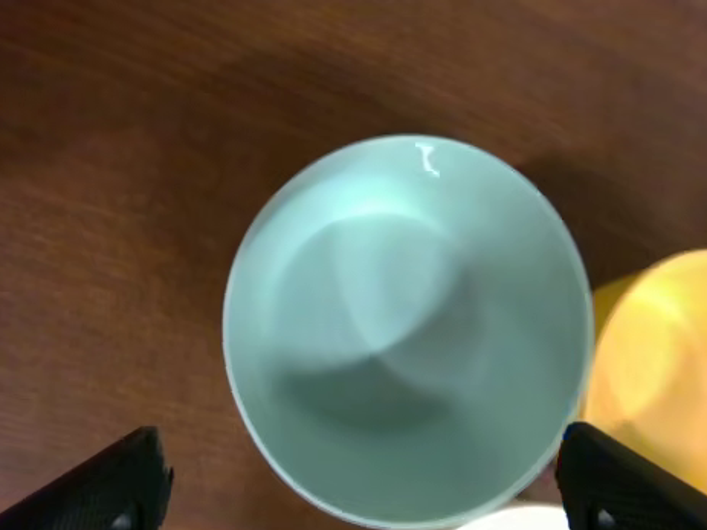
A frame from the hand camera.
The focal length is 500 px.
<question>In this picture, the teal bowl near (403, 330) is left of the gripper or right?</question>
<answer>right</answer>
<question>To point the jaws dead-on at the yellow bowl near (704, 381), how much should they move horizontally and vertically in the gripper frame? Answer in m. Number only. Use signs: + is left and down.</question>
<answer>-0.158, 0.073</answer>
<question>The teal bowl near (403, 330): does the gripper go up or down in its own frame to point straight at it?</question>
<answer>down</answer>
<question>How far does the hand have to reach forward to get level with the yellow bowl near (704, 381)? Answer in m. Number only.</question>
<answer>0.114</answer>
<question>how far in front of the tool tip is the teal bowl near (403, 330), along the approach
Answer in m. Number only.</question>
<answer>0.098</answer>
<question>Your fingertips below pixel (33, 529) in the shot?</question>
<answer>no</answer>
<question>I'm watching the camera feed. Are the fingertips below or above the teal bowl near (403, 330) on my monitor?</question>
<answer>below</answer>
